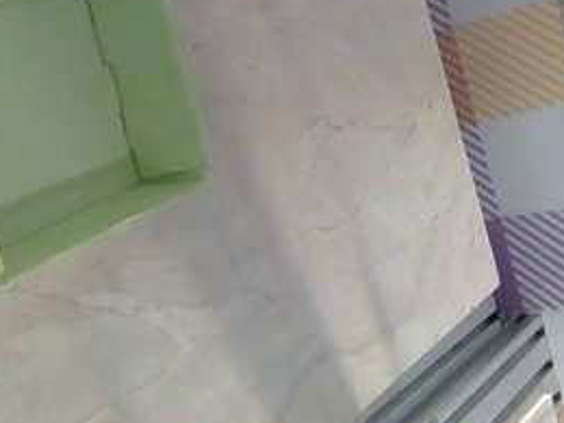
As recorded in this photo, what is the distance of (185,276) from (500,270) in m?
0.452

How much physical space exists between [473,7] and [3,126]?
52.7 cm

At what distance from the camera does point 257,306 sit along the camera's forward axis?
487 mm

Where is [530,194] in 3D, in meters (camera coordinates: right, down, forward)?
(0.211, -0.016, 0.795)

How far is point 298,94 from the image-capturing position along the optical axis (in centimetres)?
55.1

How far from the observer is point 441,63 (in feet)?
2.393

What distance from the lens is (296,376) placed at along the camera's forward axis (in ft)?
1.666

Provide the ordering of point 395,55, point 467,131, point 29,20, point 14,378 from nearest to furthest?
1. point 14,378
2. point 29,20
3. point 395,55
4. point 467,131

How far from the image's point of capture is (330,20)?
1.959 feet

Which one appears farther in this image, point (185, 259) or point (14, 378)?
point (185, 259)

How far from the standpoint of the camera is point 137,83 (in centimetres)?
41.7

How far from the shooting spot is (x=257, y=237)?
49.6cm

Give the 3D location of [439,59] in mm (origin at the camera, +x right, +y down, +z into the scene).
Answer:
(125, -124, 727)

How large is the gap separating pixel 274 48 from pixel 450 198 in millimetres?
232

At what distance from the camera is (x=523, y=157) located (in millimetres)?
791

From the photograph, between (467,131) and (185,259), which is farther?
(467,131)

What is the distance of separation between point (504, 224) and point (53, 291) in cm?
53.5

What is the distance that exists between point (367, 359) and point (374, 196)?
11.2 cm

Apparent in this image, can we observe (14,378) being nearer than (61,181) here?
Yes

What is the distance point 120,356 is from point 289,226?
0.159 m

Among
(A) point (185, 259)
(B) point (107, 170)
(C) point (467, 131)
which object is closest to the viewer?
(B) point (107, 170)

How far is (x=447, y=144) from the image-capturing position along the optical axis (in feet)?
2.348

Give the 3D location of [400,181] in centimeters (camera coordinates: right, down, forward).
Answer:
(8.2, -2.2, 64.2)
